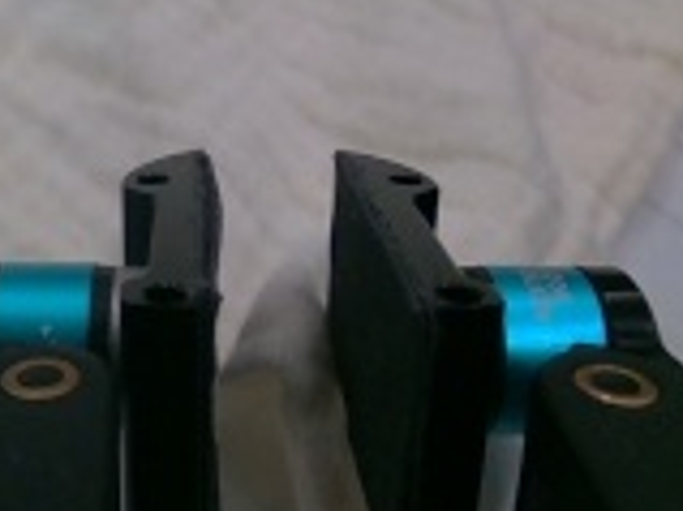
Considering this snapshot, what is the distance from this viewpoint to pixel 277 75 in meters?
0.16

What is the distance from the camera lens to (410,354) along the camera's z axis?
79 millimetres

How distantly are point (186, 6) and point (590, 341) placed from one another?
105 mm

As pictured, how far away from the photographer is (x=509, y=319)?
83 millimetres

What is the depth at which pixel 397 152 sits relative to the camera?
0.520ft

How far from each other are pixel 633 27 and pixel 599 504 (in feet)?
0.47

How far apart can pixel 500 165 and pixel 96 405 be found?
110 millimetres

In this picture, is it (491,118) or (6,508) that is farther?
(491,118)

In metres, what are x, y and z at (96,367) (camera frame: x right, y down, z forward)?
(-0.019, 0.009, 0.070)

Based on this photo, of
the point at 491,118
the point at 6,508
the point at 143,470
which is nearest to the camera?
the point at 6,508

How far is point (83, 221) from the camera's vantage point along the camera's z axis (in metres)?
0.14

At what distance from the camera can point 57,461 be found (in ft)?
0.19

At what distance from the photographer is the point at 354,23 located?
0.556 ft

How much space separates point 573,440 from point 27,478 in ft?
0.12

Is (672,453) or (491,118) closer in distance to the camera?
(672,453)

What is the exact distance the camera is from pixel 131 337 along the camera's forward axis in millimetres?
73

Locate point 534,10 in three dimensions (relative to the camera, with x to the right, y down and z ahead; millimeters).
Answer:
(36, -47, 182)

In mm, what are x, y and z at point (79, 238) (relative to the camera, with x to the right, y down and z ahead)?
(-39, -2, 136)

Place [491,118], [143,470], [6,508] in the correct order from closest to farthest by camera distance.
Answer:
[6,508] < [143,470] < [491,118]

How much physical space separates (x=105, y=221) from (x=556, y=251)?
2.82 inches

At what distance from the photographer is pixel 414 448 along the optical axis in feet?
0.26

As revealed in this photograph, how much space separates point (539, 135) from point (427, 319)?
9.8 cm
